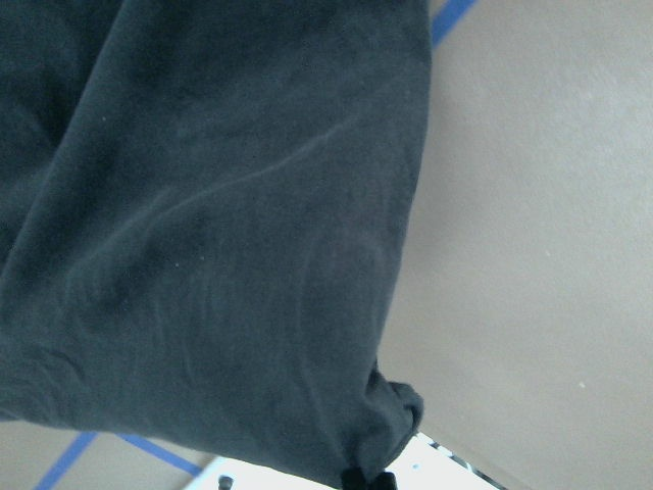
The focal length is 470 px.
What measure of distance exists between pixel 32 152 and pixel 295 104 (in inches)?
5.15

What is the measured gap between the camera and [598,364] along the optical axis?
0.289 metres

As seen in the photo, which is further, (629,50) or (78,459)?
(78,459)

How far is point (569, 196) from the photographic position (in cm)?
24.7

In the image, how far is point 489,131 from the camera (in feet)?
0.765

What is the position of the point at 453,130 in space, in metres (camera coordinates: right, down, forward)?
(0.062, -0.056, 0.234)

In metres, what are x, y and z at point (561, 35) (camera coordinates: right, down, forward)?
(0.106, -0.095, 0.214)

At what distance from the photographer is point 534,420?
12.16 inches

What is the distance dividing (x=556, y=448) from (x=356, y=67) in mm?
283

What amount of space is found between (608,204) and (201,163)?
0.207 m

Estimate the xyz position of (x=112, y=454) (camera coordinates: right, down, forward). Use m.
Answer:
(-0.150, 0.148, 0.329)

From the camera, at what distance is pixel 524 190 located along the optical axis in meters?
0.246

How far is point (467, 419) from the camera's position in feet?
1.026

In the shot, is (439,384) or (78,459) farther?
(78,459)

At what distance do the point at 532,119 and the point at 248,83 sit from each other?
137 mm

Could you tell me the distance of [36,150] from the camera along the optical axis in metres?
0.225

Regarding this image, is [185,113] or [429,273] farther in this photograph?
[429,273]

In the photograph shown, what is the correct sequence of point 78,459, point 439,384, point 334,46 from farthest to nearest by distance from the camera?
1. point 78,459
2. point 439,384
3. point 334,46

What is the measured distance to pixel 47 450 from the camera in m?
0.326

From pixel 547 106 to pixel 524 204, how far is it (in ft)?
0.165

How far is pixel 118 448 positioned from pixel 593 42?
37.2 centimetres

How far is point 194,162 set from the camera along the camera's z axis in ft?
0.688

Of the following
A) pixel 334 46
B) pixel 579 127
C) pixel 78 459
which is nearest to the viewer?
pixel 334 46
